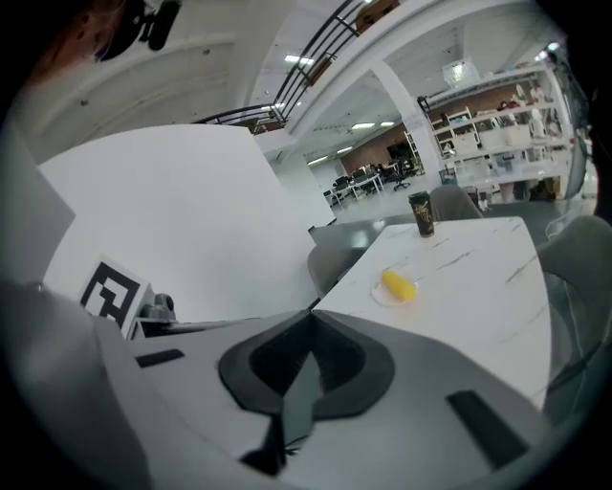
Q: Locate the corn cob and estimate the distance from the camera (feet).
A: column 399, row 284, 1.3 feet
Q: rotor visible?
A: no
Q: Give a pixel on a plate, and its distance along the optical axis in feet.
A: column 380, row 295, 1.4 feet
